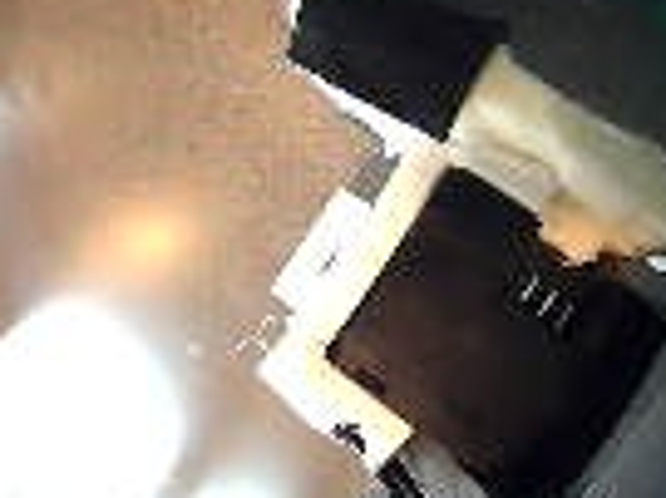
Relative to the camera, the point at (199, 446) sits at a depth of 0.142m.
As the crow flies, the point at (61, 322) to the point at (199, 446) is 0.081m.
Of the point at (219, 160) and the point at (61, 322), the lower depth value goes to the point at (219, 160).
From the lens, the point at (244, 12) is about 0.060m away.
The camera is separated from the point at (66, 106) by 0.077m.
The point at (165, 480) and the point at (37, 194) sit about 0.173m from each other.
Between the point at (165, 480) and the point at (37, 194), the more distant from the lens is the point at (165, 480).
